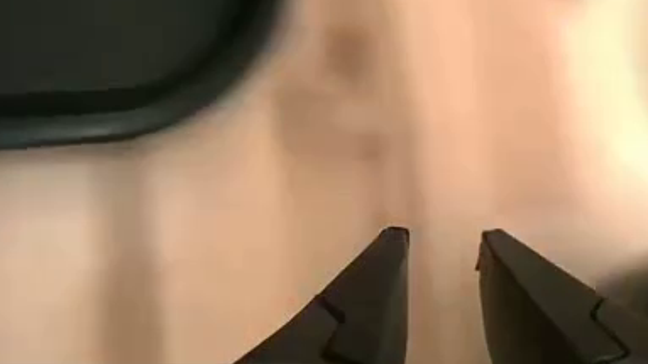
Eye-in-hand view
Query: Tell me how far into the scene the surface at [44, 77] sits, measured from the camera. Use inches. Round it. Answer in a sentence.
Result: The z-distance from the camera to the surface at [44, 77] is 9 in.
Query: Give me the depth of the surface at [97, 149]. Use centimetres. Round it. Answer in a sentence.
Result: Relative to the camera, the surface at [97, 149] sits at a depth of 22 cm.
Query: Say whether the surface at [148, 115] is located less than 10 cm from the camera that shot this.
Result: no
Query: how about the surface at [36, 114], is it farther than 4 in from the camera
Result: yes
